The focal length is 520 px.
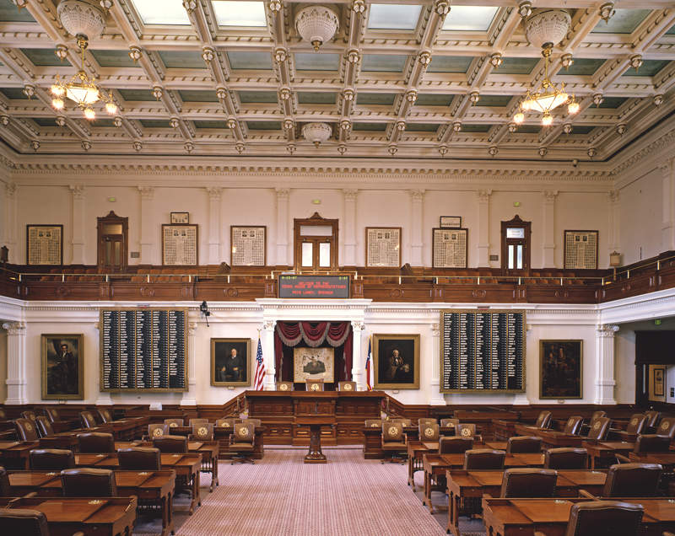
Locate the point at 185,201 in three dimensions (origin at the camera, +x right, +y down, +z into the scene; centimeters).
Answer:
(-541, -238, 1836)

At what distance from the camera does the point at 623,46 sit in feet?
38.1

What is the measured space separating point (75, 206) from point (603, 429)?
56.6 feet

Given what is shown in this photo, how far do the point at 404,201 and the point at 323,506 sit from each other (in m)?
12.9

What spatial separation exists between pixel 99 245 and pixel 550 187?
1617 cm

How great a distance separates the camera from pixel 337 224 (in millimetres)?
18438

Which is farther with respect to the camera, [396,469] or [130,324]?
[130,324]

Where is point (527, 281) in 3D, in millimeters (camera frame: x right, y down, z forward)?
(6504, 476, 17672)

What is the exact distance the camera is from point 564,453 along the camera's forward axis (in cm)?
664

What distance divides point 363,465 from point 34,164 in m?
15.4

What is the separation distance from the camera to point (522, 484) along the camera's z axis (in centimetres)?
526

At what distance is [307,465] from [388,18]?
944 cm

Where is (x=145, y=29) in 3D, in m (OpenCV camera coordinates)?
(-4.21, -5.25, 11.34)

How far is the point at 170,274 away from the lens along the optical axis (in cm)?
1712

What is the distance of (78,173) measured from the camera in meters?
18.1

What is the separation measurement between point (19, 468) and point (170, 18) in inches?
362

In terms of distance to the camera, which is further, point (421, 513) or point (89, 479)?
point (421, 513)

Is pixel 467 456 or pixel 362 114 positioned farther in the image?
pixel 362 114

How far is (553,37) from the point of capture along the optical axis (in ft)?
34.8

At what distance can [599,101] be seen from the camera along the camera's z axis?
13680 millimetres

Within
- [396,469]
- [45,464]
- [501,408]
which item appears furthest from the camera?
[501,408]

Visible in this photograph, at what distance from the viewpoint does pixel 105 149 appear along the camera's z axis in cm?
1772

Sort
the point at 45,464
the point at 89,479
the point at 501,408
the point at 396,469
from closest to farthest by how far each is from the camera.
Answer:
the point at 89,479
the point at 45,464
the point at 396,469
the point at 501,408
